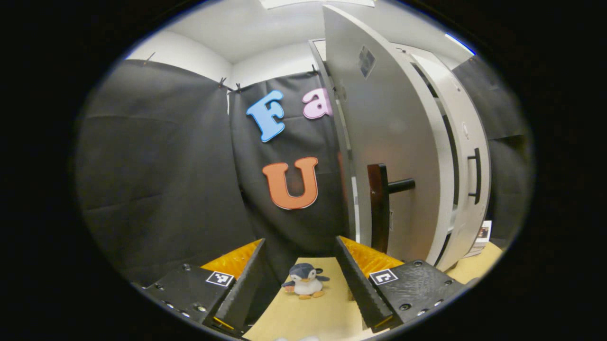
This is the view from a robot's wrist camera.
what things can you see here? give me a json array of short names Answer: ["penguin toy", "letter f", "letter a", "letter u", "black curtain", "grey door", "door handle", "wooden surface", "gripper fingers"]
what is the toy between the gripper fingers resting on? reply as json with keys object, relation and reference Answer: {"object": "penguin toy", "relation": "on", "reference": "light wooden surface"}
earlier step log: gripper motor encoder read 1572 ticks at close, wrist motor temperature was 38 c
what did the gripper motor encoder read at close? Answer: 1572 ticks
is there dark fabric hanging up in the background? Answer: yes, there is
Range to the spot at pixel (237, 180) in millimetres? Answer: 883 millimeters
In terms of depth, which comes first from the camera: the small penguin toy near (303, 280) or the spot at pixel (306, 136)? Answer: the small penguin toy near (303, 280)
